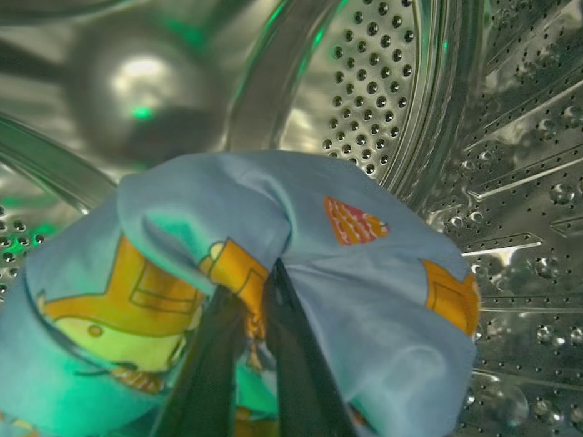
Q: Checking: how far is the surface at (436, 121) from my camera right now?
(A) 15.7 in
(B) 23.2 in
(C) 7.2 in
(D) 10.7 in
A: D
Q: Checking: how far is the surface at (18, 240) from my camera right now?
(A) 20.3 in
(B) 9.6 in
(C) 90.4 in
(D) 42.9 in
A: B
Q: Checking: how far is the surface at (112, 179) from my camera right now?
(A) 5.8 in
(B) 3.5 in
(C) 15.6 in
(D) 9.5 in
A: D
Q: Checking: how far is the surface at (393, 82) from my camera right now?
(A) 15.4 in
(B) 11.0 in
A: B
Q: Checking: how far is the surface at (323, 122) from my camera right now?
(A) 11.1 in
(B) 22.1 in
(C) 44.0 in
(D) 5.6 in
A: A
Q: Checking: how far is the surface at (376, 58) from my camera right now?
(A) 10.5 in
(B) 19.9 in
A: A
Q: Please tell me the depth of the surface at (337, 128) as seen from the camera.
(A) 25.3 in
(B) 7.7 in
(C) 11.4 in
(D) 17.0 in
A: C
